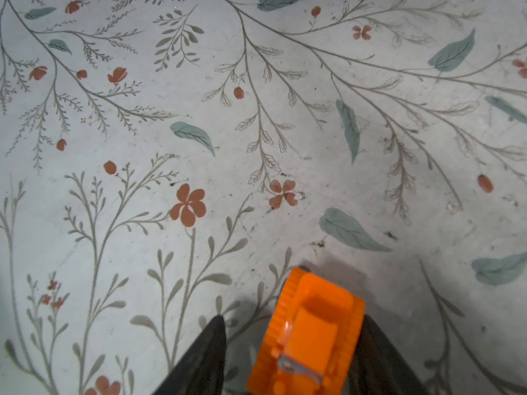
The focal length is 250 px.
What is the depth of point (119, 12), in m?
0.175
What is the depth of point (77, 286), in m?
0.114
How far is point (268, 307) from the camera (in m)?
0.103
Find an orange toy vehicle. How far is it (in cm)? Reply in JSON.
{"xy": [298, 373], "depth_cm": 7.5}
